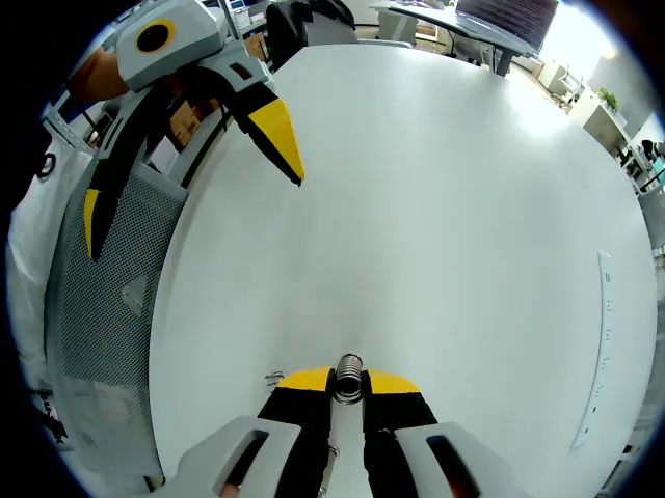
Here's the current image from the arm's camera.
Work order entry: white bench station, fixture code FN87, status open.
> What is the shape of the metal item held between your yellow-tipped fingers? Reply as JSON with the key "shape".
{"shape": "coil"}
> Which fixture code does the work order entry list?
The work order entry lists fixture code FN87.
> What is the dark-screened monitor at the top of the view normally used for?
It is normally used for displaying text and images from a computer.
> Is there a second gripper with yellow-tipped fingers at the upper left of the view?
Yes, there is.
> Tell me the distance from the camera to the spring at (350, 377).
98 mm
